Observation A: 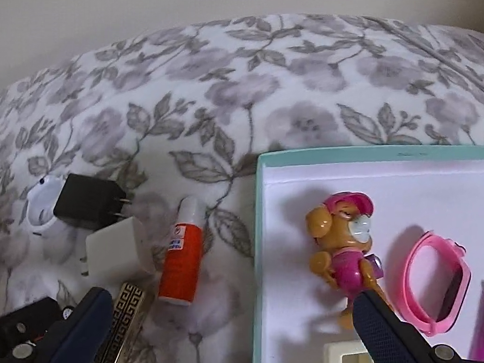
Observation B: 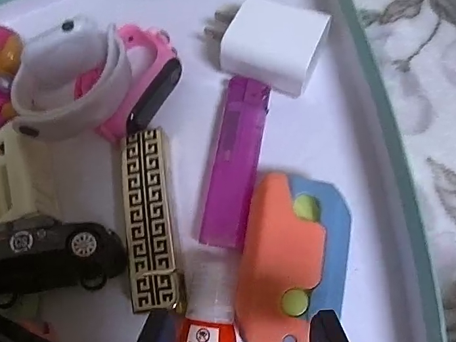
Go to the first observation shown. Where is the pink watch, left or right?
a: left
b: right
b

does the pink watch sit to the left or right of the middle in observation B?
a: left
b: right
a

